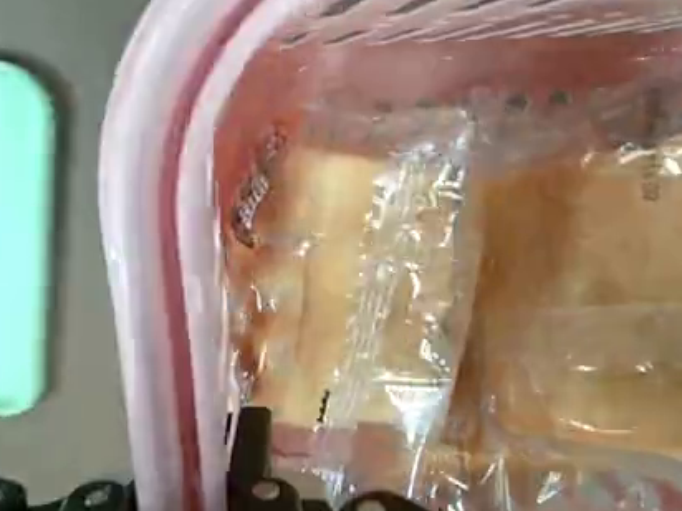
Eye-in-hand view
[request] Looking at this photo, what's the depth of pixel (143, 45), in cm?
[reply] In this image, the depth of pixel (143, 45) is roughly 7.8 centimetres.
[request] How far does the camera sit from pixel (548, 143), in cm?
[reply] From the viewpoint of this photo, pixel (548, 143) is 24.8 centimetres away.
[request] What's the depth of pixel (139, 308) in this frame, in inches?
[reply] Seen from the camera, pixel (139, 308) lies at a depth of 3.5 inches.
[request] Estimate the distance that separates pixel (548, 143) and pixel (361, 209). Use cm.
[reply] As the crow flies, pixel (548, 143) to pixel (361, 209) is 7.4 centimetres.
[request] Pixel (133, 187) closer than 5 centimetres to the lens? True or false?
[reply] false
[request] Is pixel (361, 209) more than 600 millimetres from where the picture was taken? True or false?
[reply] false
